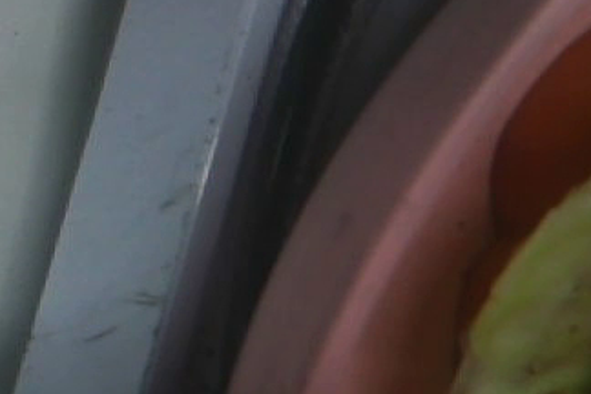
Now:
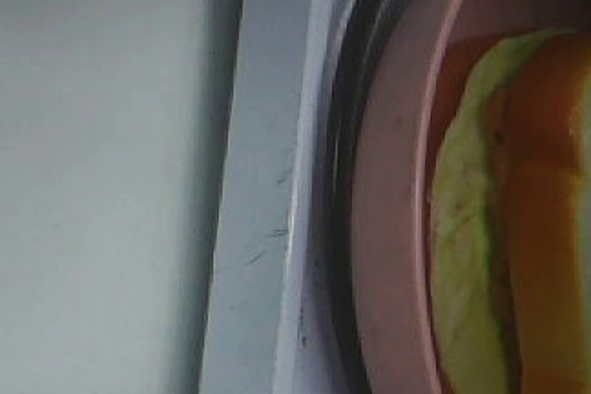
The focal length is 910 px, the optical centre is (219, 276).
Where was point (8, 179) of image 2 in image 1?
out of view
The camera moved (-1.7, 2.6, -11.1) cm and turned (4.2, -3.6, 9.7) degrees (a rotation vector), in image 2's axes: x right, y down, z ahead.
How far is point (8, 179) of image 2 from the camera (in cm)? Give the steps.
In image 1: out of view, so can't triangulate
Depth by eye ≈ 24.6 cm
